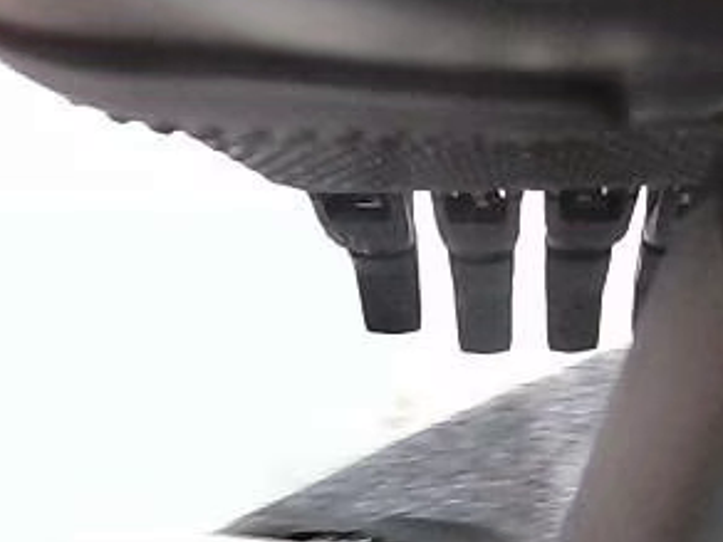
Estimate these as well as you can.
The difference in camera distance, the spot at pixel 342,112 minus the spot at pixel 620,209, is -5.7 centimeters.
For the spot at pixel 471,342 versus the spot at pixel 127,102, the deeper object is the spot at pixel 471,342.
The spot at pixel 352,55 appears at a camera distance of 5.9 centimeters.
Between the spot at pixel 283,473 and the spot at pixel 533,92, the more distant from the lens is the spot at pixel 283,473.
